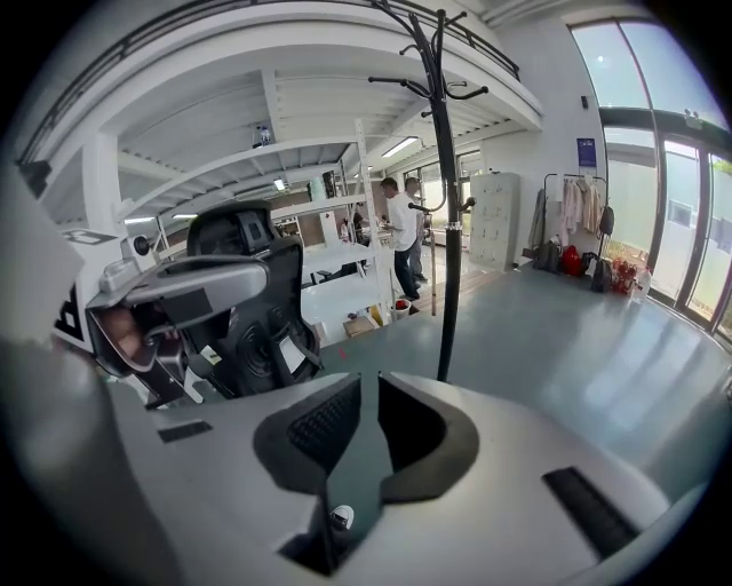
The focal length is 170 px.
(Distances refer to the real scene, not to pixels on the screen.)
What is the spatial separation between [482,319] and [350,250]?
1.424 metres

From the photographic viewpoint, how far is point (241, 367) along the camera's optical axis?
56.1 cm

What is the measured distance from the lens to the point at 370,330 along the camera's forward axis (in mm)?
1631

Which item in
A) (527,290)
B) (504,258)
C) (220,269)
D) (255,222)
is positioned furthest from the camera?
(504,258)

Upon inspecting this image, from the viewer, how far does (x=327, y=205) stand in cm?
106.2

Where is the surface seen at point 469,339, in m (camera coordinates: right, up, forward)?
(0.865, -0.416, 1.313)

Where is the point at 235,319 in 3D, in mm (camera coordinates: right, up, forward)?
(-478, -107, 531)

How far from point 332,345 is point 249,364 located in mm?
945

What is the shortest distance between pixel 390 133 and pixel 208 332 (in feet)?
13.153

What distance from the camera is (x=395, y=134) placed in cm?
267.1

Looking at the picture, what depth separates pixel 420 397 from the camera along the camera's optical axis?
0.242 feet

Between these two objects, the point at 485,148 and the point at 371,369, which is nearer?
the point at 371,369

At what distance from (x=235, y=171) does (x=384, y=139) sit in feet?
10.558

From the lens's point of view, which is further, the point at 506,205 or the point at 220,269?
the point at 506,205

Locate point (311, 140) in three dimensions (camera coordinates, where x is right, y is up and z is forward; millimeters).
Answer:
(-365, 983, 890)

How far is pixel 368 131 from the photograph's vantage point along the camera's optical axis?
264.4 cm

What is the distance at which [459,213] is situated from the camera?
479 millimetres

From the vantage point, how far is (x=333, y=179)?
1079 millimetres

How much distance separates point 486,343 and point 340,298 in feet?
4.353

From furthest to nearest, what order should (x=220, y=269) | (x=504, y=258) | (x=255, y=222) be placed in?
1. (x=504, y=258)
2. (x=255, y=222)
3. (x=220, y=269)

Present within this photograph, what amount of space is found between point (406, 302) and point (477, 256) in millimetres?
2568

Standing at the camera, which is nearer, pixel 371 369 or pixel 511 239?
pixel 371 369

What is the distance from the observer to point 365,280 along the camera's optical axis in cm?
178.2
